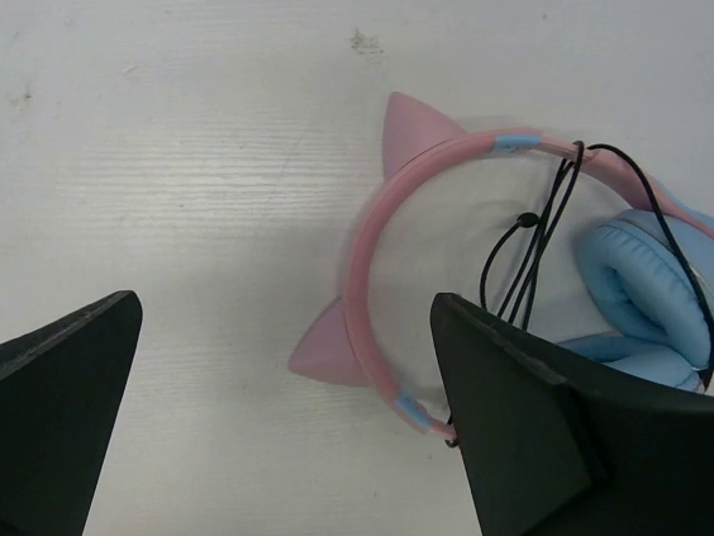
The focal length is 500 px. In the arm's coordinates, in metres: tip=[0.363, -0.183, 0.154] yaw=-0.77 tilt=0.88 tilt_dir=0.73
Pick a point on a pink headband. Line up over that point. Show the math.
Pink headband: pixel (425, 142)
Where the gripper would land: (275, 271)
Error right in the image ≈ 0.086 m
Error up in the image ≈ 0.075 m
Image right, in the arm's axes = (cos(yaw), sin(yaw)) = (cos(-0.77), sin(-0.77)) = (0.718, -0.696)
Image up, in the arm's axes = (-sin(yaw), cos(yaw)) = (0.696, 0.718)
Move = error right * image right + error up * image up = 0.086 * (0.718, -0.696) + 0.075 * (0.696, 0.718) = (0.114, -0.006) m
Goal = tip + move = (0.363, -0.183) + (0.114, -0.006) = (0.477, -0.189) m
Length of the move = sqrt(0.114^2 + (-0.006)^2) = 0.114 m
Already lined up (within 0.02 m)? 0.114 >= 0.02, so no
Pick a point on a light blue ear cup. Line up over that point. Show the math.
Light blue ear cup: pixel (636, 281)
Where the gripper would land: (275, 271)
Error right in the image ≈ 0.172 m
Error up in the image ≈ -0.001 m
Image right, in the arm's axes = (cos(yaw), sin(yaw)) = (cos(-0.77), sin(-0.77)) = (0.718, -0.696)
Image up, in the arm's axes = (-sin(yaw), cos(yaw)) = (0.696, 0.718)
Move = error right * image right + error up * image up = 0.172 * (0.718, -0.696) + (-0.001) * (0.696, 0.718) = (0.123, -0.120) m
Goal = tip + move = (0.363, -0.183) + (0.123, -0.120) = (0.486, -0.303) m
Length of the move = sqrt(0.123^2 + (-0.120)^2) = 0.172 m
Already lined up (within 0.02 m)? 0.172 >= 0.02, so no
